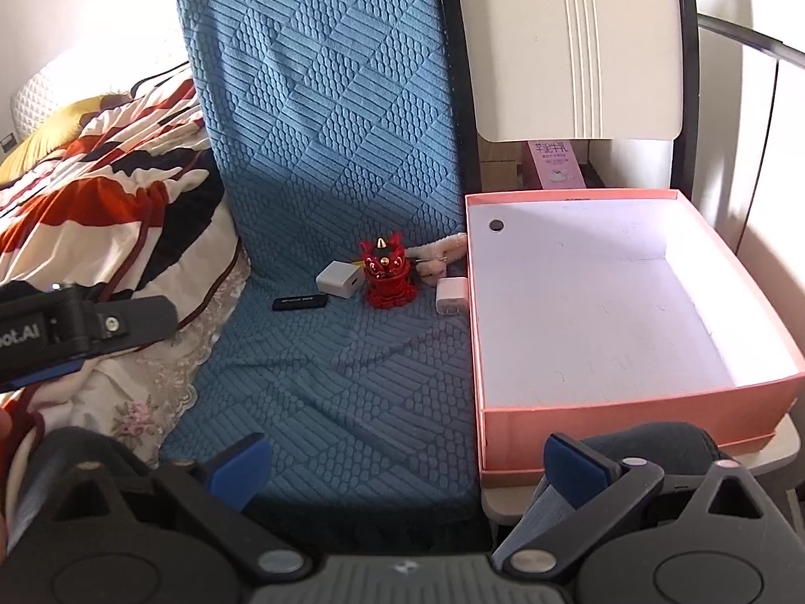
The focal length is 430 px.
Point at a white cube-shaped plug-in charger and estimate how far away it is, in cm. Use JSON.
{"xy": [341, 280], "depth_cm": 58.6}
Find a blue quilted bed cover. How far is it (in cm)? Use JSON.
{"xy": [321, 81], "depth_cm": 46.6}
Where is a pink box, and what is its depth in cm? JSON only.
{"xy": [615, 312], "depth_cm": 47.8}
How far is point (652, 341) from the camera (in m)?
0.436
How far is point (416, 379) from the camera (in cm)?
46.5
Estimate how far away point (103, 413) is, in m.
0.383
